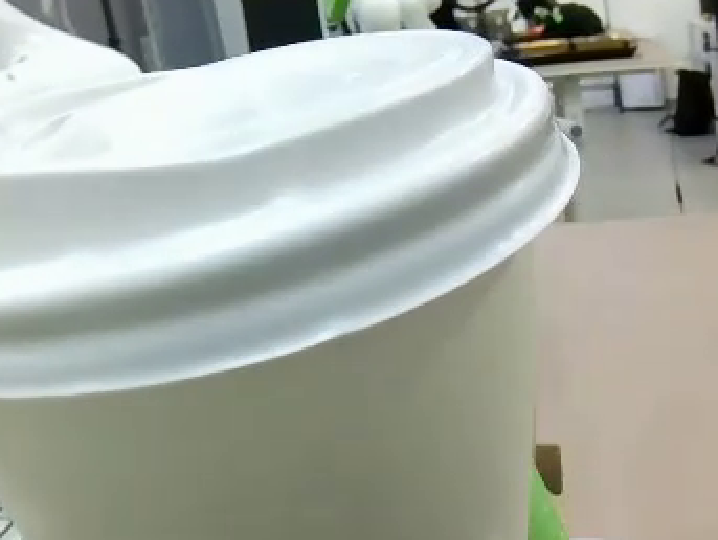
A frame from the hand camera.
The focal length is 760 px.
[request] Quick check: how far is the point at [551, 40] from the point at [681, 170] (cm)?
[reply] 210.4 centimeters.
[request] Quick check: how far is the point at [436, 222] from the point at [356, 455] (cm)?
[reply] 2.2 centimeters.
[request] Quick check: how far is the point at [691, 534] from the point at [706, 273] (cm)?
[reply] 32.7 centimeters.
[request] Say the depth of the point at [681, 170]. (Unit: cm)
[reply] 377.6 centimeters.
[request] How far from the camera would you say the point at [436, 222] is (cm)?
[reply] 6.2 centimeters.
[request] Compute the depth of the point at [551, 40] in camera coordinates. (Unit: cm)
[reply] 202.5 centimeters.
[request] nearer the camera? the point at [706, 273] or the point at [681, 526]
[reply] The point at [681, 526].
